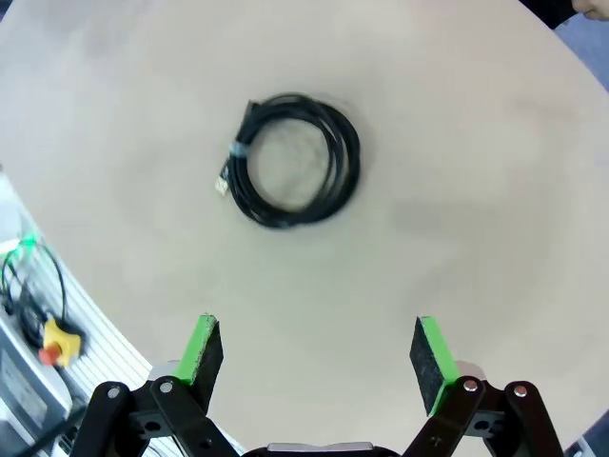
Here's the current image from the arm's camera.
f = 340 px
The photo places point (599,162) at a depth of 10.2 inches.
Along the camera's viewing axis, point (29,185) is 15.6 inches out.
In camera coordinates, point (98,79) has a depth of 13.7 inches.
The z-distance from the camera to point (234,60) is 12.4 inches.
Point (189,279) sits 14.1 inches from the camera.
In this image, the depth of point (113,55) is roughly 13.4 inches.
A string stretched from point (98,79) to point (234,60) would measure 7.6 inches.
